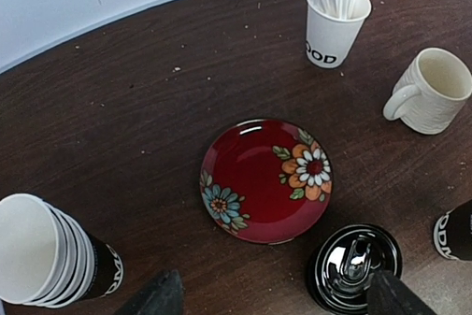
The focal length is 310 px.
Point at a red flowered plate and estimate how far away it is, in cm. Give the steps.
Pixel: (265, 175)
Edge pixels: (201, 176), (331, 186)
Apparent span = √((331 − 201)² + (186 − 176)²) = 130 px
Real span ≈ 15.3 cm
Depth = focal length × real span ÷ apparent span = 310 × 15.3 ÷ 130 = 36.5 cm
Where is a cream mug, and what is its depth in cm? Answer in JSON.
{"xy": [427, 86], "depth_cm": 36.1}
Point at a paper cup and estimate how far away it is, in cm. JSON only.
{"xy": [330, 35], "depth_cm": 40.4}
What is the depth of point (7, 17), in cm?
40.8
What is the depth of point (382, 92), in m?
0.46
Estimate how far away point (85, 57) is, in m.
0.47
